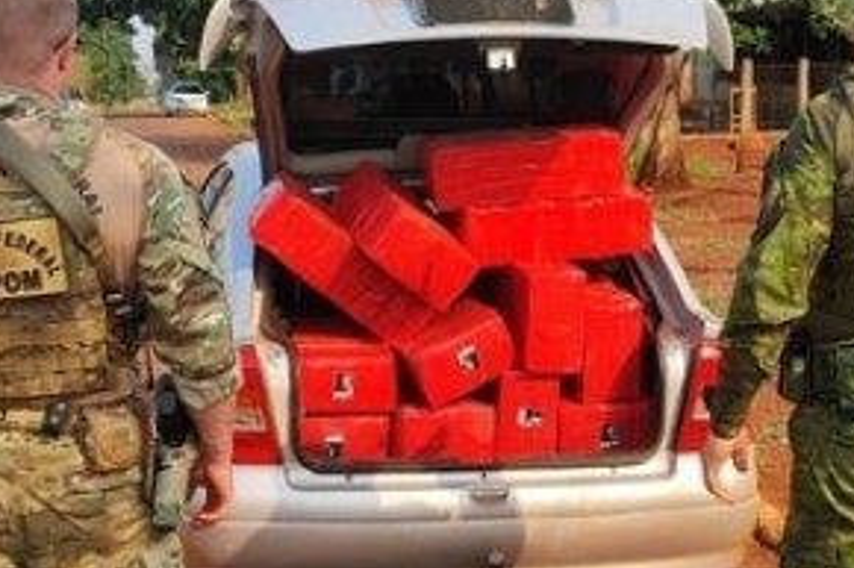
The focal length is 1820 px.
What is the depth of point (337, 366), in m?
4.941
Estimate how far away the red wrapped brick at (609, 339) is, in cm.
511.3
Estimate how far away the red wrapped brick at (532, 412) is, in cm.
504.7
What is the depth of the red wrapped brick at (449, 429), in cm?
493.0
